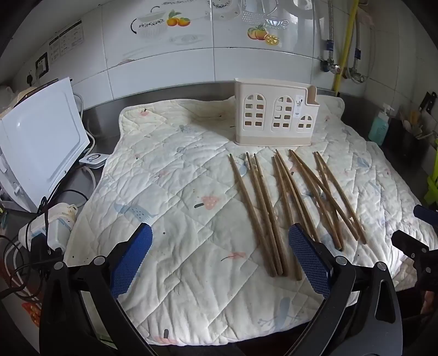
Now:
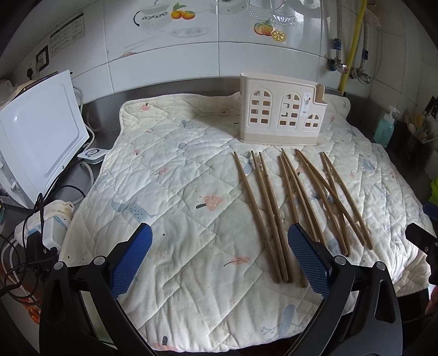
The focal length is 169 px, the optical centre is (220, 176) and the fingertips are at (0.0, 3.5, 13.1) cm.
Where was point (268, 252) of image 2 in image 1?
[263, 247]
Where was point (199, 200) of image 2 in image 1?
[197, 200]
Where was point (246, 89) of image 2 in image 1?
[240, 94]
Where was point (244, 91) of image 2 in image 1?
[238, 95]
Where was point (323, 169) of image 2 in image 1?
[316, 168]
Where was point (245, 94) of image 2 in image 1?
[239, 98]
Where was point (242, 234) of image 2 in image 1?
[239, 231]
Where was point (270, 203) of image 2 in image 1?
[264, 202]
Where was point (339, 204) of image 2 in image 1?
[332, 201]
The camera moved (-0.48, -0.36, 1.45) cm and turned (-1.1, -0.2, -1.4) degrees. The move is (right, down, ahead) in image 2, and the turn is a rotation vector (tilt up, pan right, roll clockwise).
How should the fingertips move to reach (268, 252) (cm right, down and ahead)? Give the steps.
Match in image 1: (263, 247)
Lens distortion: too large to triangulate
Depth ≈ 18.2 cm
Right of the camera ≈ 5.7 cm
Down from the camera ≈ 9.0 cm
From the fingertips = (right, down, depth) − fingertips = (5.7, 9.0, 18.2) − (0.0, 3.5, 13.1) = (5.7, 5.5, 5.1) cm
If I closed now, would that point be between the fingertips? no
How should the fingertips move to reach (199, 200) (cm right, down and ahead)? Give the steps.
Match in image 1: (197, 200)
Lens distortion: small
Without the rotation = (197, 200) rotated by (1.1, 0.2, 1.4) degrees = (197, 196)
Shift in y = 196 − 200 = -4 px, too small to triangulate
Depth ≈ 24.2 cm
Right of the camera = (x − centre x) × depth ÷ focal length = (199 − 220) × 24.2 ÷ 169 = -3.0 cm
Down from the camera = (y − centre y) × depth ÷ focal length = (200 − 176) × 24.2 ÷ 169 = 3.4 cm
From the fingertips = (right, down, depth) − fingertips = (-3.0, 3.4, 24.2) − (0.0, 3.5, 13.1) = (-3.0, -0.1, 11.1) cm
If I closed now, would that point be between the fingertips? no
